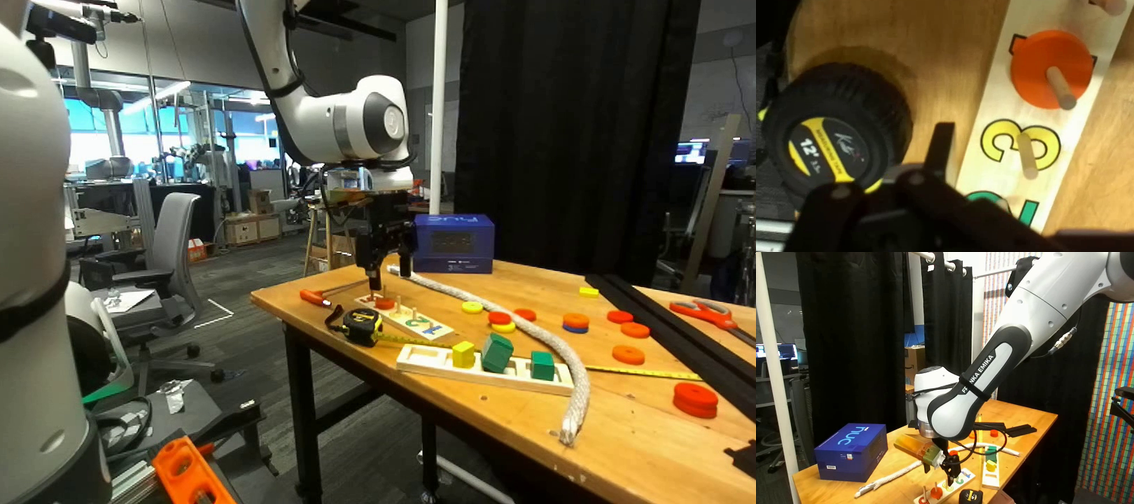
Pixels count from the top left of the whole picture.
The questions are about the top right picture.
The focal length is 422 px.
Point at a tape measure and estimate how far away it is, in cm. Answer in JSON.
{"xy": [839, 128], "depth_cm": 18.4}
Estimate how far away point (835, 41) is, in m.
0.209
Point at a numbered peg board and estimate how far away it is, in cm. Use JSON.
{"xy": [1064, 18], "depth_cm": 20.0}
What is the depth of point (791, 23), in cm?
20.5
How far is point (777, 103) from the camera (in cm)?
18.5
